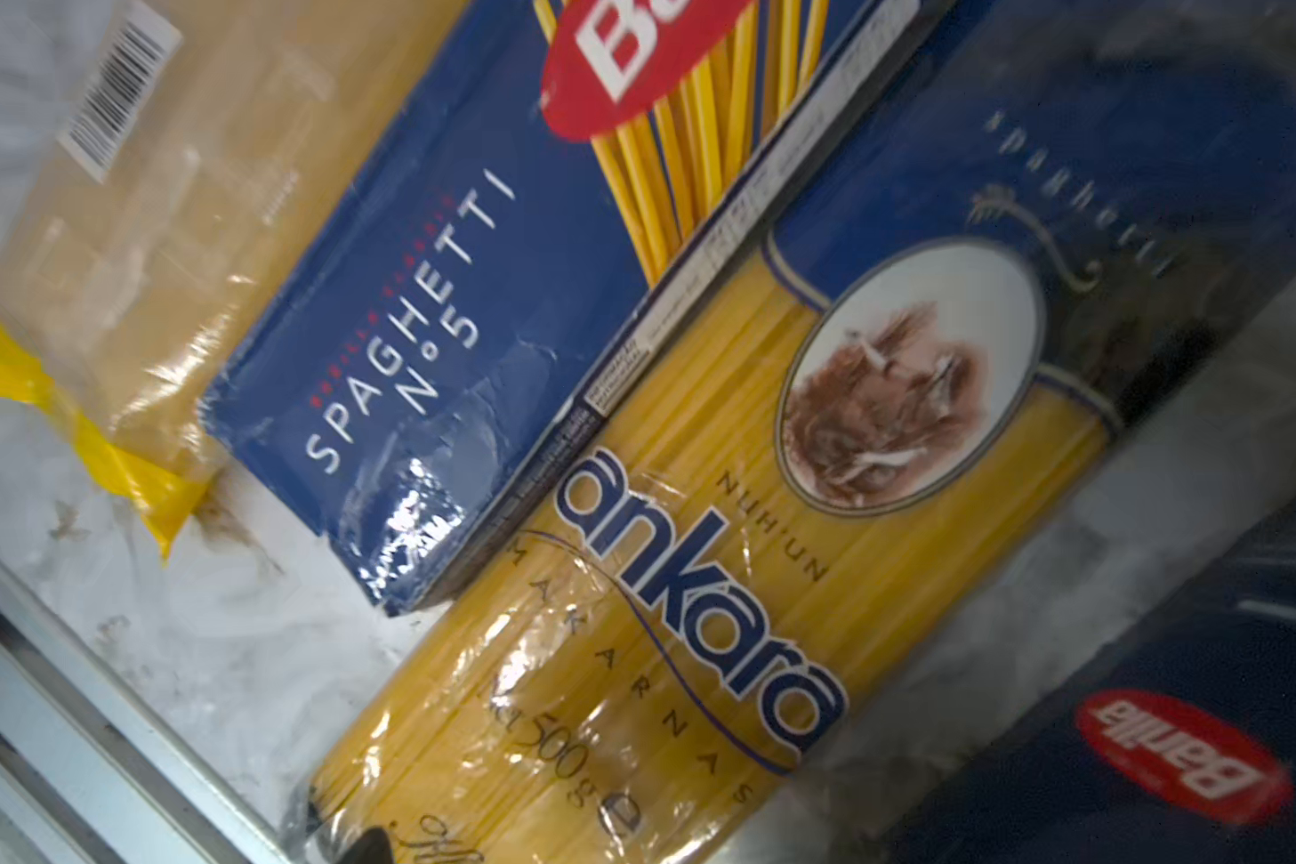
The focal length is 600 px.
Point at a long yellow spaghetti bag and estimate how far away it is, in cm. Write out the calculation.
Pixel: (1007, 267)
Opposite edges: (688, 327), (957, 600)
Apparent size = sqrt((957 - 688)^2 + (600 - 327)^2) = 383 px
Real size ≈ 7.5 cm
Depth = focal length * real size / apparent size = 600 * 7.5 / 383 = 11.7 cm
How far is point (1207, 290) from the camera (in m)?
0.109
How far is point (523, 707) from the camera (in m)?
0.129
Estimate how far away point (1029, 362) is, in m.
0.113
